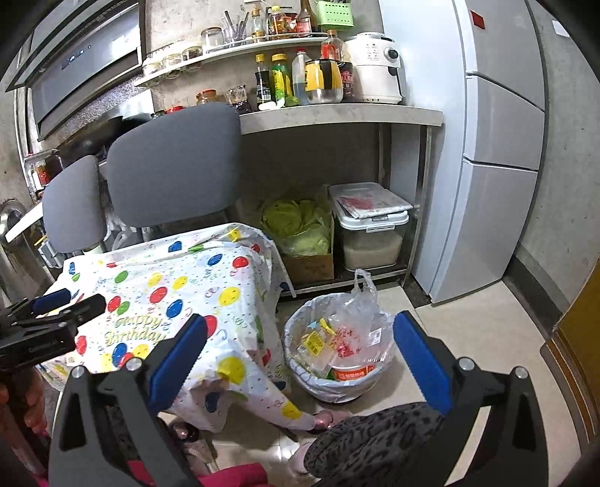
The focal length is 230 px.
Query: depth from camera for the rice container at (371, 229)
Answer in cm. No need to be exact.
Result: 76 cm
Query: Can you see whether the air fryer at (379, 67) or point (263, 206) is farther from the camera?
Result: point (263, 206)
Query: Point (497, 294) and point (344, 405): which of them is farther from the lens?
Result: point (497, 294)
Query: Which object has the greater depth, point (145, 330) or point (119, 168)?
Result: point (119, 168)
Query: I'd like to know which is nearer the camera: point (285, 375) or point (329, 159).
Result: point (285, 375)
